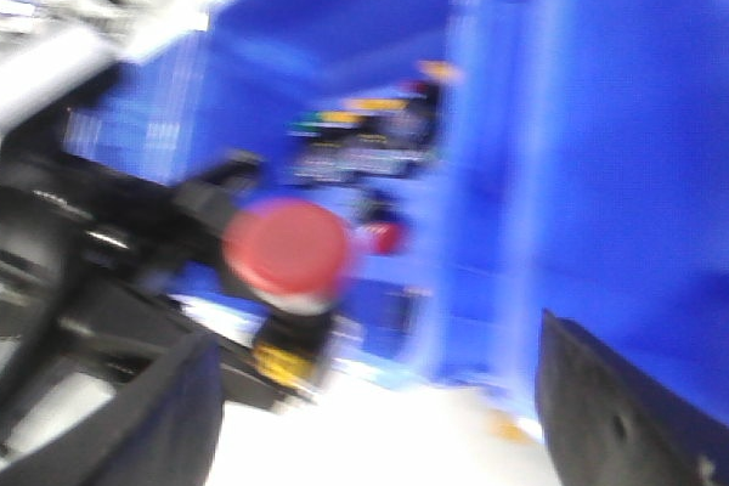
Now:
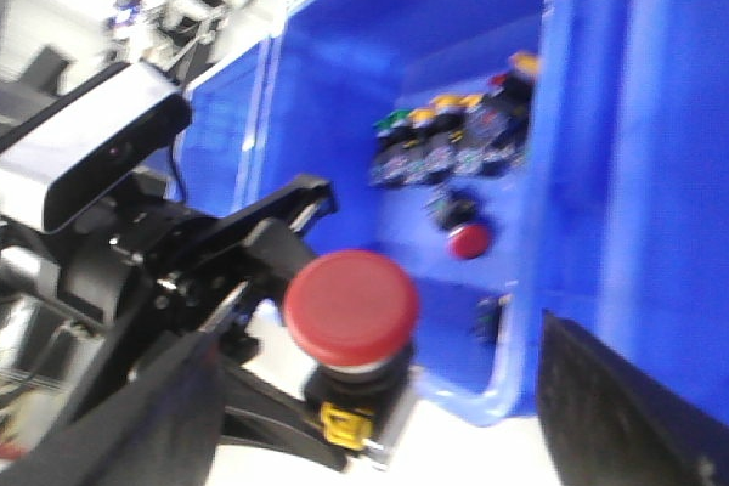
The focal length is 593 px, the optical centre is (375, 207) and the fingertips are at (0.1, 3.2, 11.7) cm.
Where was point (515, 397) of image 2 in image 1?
[426, 361]
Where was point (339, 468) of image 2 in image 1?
[268, 408]
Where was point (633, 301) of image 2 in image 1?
[537, 267]
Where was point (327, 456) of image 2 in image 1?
[259, 396]
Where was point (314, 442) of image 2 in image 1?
[248, 380]
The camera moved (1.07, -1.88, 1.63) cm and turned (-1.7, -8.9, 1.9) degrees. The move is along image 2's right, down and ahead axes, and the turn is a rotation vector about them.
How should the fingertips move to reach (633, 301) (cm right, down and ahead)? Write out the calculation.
Same point in image 1: (537, 267)
Lens distortion: small
Without the rotation = (537, 267) rotated by (1.7, 8.9, -1.9) degrees = (642, 245)
Parallax in y = 245 - 301 = -56 px
Pixels from centre = 245 - 207 = 38 px
Depth = (focal length * move down - pixels from centre * move ahead) / parallax = (593 * (-1.88) - 38 * 1.63) / (-56) = (-1114.84 - 61.94) / (-56) = -1176.78 / (-56) = 21.0 cm
Right of the camera = (x - centre x) * depth / focal length = (633 - 375) * 21.0 / 593 = 9.1 cm
Down from the camera = (y - centre y) * depth / focal length = (301 - 207) * 21.0 / 593 = 3.3 cm
Offset = (right, down, depth) - fingertips = (9.1, 3.3, 21.0) - (0.1, 3.2, 11.7) = (9.0, 0.1, 9.3) cm
Is that point where the fingertips would close? no
